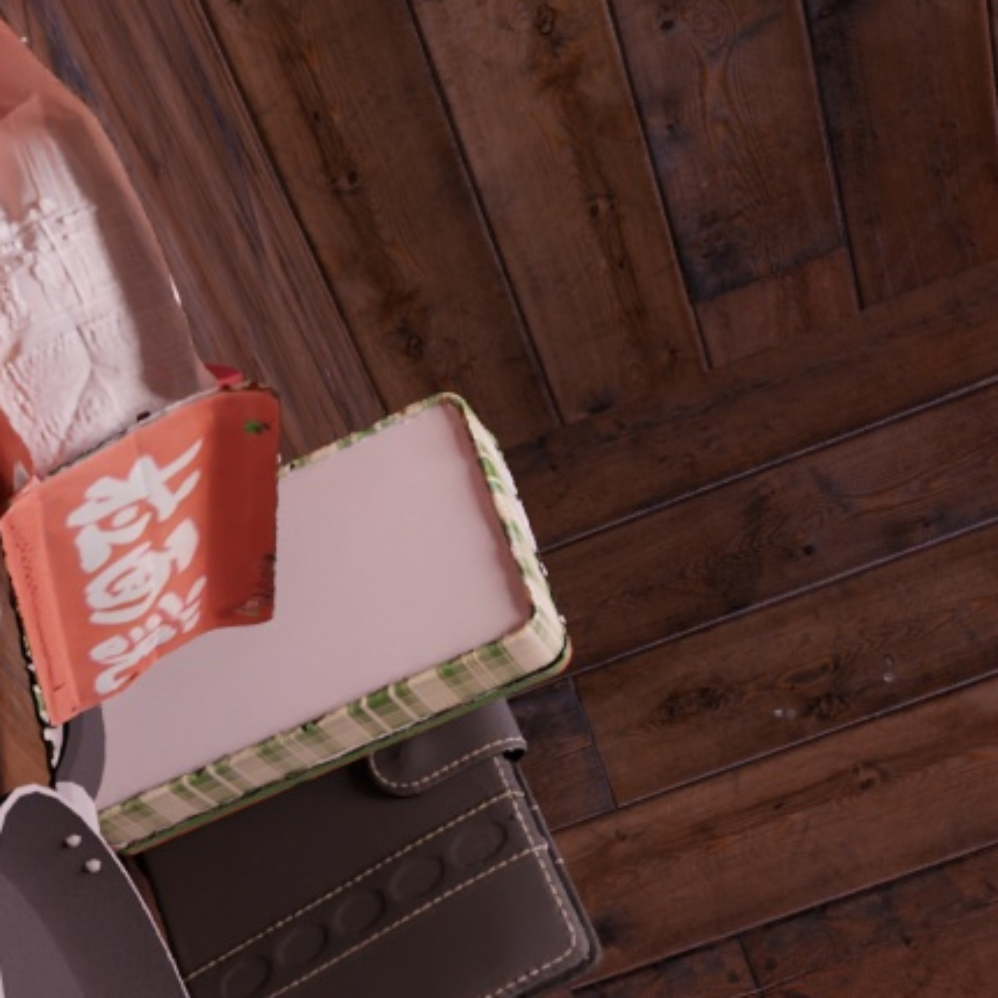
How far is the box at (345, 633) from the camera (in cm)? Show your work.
Endpoints: (93, 794), (552, 598)
Physical size ≈ 19.3 cm
Size in the image = √((552 - 93)² + (794 - 598)²) = 499 px
Focal length ≈ 2130 px
Distance from the camera = focal length × physical size / size in the image = 2130 × 19.3 / 499 = 82.4 cm
